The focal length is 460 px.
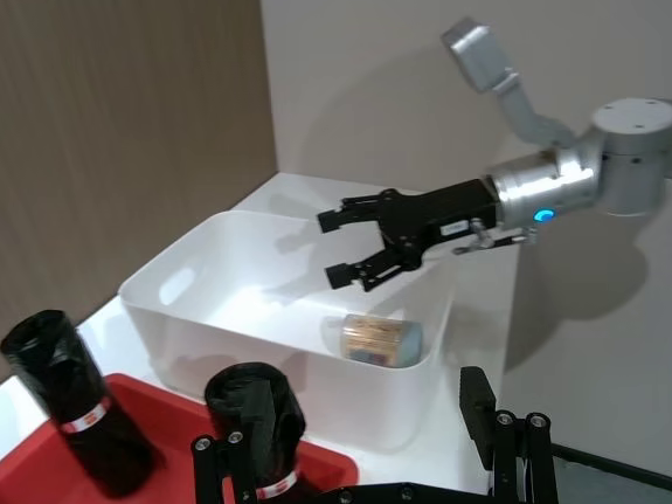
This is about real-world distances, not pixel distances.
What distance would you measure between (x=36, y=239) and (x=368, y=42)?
0.556m

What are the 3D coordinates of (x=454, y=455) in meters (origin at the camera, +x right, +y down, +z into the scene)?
(0.104, 0.179, 0.406)

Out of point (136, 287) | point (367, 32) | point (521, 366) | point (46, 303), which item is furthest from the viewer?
point (521, 366)

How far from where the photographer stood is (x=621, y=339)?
2.862 ft

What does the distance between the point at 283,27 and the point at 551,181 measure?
1.996 ft

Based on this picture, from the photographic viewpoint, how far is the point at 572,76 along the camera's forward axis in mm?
655

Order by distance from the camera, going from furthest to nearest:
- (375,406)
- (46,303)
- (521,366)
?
(521,366) → (46,303) → (375,406)

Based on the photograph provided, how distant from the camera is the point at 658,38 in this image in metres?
0.593

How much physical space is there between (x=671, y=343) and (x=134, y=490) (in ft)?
2.982

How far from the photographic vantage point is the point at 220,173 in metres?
0.783

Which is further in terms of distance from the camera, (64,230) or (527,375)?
(527,375)

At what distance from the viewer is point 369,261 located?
358 mm

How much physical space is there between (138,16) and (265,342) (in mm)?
456

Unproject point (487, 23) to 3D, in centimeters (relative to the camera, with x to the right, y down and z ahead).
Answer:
(22.4, -33.6, 66.0)

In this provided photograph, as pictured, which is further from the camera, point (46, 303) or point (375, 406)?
point (46, 303)

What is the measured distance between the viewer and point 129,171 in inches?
23.80

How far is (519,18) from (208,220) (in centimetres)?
52.0

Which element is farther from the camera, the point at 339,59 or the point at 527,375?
the point at 527,375

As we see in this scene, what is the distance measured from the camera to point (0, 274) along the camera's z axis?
47.7 cm

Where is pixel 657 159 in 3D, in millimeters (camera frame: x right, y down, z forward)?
(245, -70, 340)

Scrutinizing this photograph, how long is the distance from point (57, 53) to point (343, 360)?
441 millimetres

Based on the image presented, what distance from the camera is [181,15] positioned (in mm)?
632

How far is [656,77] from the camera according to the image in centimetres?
61.7
